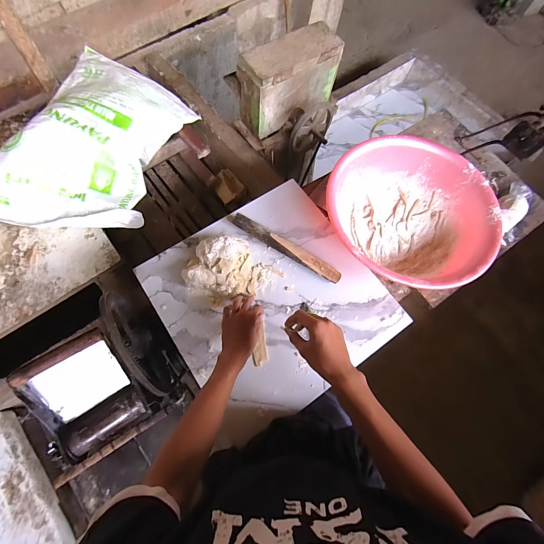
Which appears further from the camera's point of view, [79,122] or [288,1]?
[288,1]

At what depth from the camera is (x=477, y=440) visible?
5.333ft

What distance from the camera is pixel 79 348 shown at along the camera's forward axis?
54.4 centimetres

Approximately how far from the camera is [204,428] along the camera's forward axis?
1.402 feet

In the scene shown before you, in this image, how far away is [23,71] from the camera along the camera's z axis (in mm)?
1080

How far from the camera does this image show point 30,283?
87.6cm

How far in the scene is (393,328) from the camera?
2.285 ft

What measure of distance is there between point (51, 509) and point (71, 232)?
754 millimetres

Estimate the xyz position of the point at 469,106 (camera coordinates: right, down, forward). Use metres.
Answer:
(1.336, -1.118, 1.946)

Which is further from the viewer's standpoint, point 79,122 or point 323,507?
point 79,122

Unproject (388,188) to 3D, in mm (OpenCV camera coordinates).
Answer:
(334, -239, 828)

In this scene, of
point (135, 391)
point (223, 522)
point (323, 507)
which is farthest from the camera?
point (135, 391)

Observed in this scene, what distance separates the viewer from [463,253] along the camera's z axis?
72.3cm

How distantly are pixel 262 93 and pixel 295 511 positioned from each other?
1.01 m

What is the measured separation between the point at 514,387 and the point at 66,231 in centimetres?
219.6

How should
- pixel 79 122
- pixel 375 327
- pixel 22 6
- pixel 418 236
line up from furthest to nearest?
pixel 22 6 → pixel 79 122 → pixel 418 236 → pixel 375 327

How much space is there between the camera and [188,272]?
0.66 metres

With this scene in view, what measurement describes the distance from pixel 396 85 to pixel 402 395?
220.0 centimetres

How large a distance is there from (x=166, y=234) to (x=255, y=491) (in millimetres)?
991

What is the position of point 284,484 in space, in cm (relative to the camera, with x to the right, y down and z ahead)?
(1.6, 26.7, 36.1)

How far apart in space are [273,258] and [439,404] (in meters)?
1.69

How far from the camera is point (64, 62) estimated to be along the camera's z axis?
114.3 centimetres

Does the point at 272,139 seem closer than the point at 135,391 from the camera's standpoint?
No
